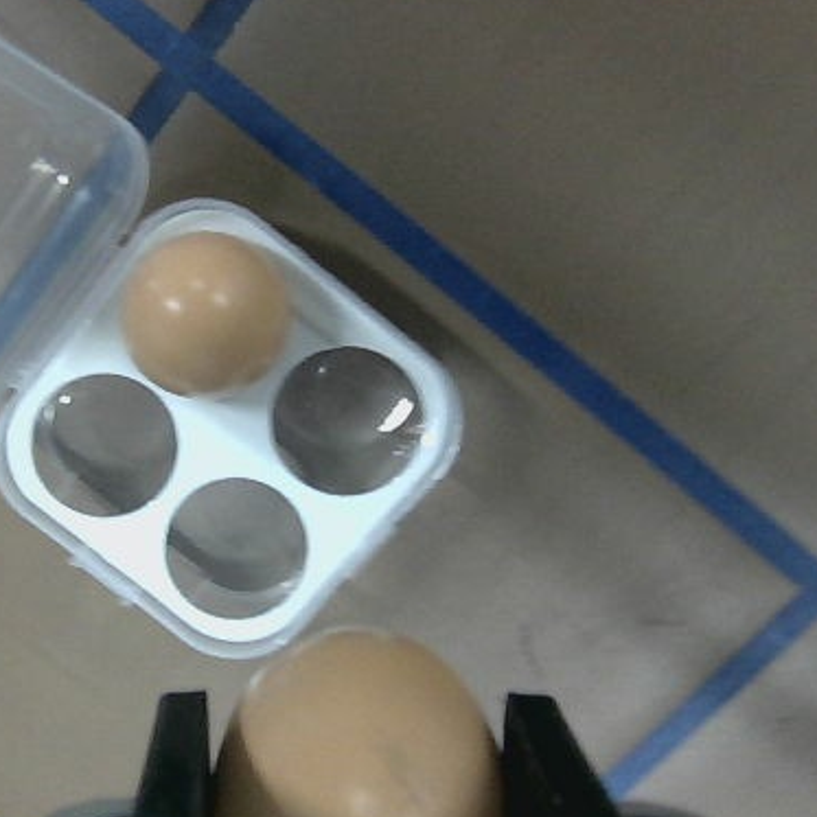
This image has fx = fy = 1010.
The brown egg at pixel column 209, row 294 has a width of 4 centimetres.
